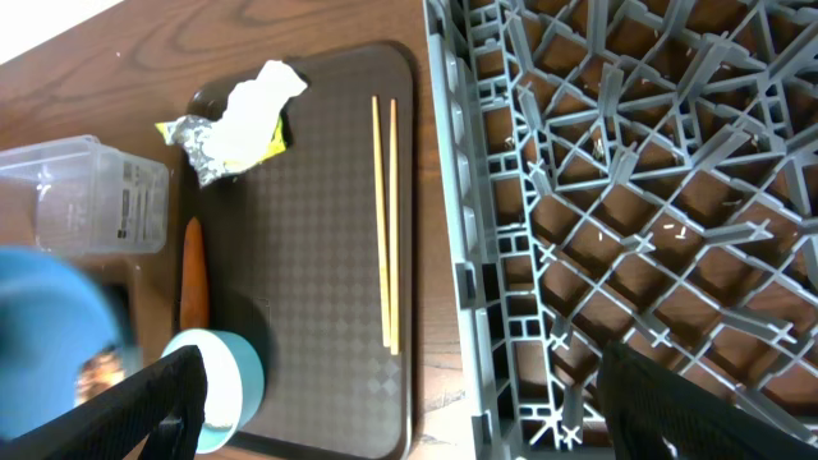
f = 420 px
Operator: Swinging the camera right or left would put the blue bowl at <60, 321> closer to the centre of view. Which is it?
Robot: left
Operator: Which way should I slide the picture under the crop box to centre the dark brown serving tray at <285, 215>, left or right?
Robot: right
